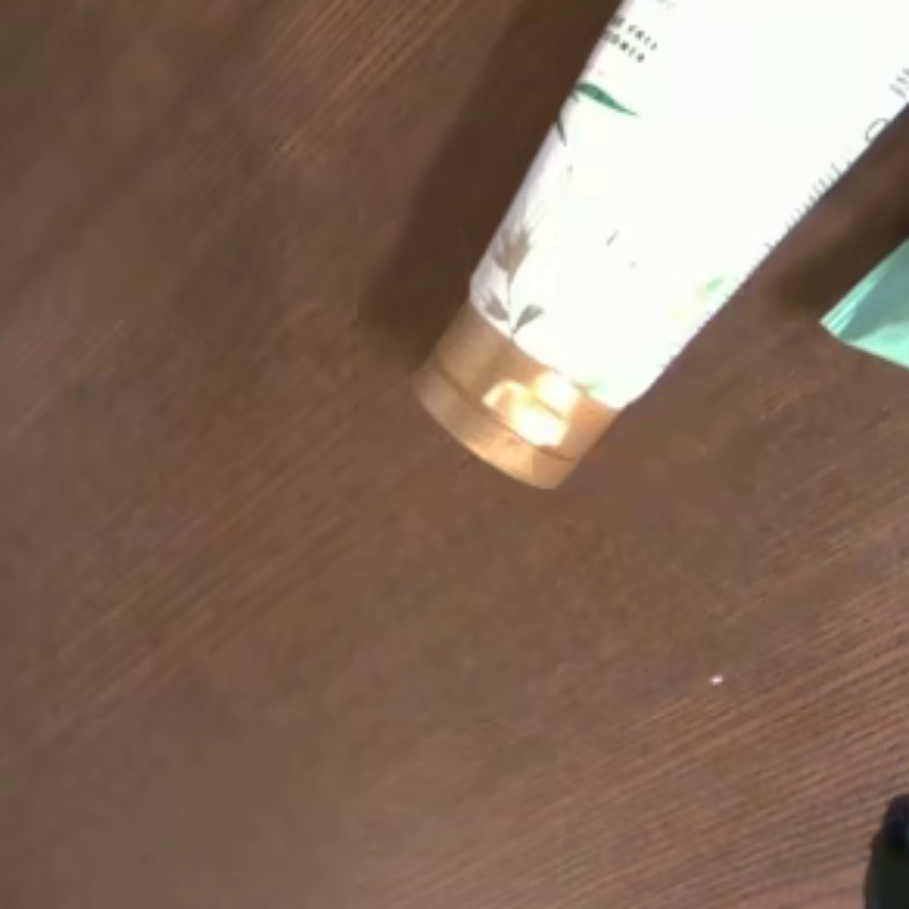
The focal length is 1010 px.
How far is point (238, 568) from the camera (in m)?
0.330
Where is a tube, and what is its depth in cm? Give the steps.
Location: (770, 51)
Edges: (578, 85), (796, 223)
Span in the image = √((796 - 578)² + (223 - 85)²) = 258 px
True span ≈ 5.8 cm
Distance = focal length × true span / span in the image = 1010 × 5.8 / 258 = 22.7 cm
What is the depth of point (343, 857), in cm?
32.8
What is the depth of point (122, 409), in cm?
34.1
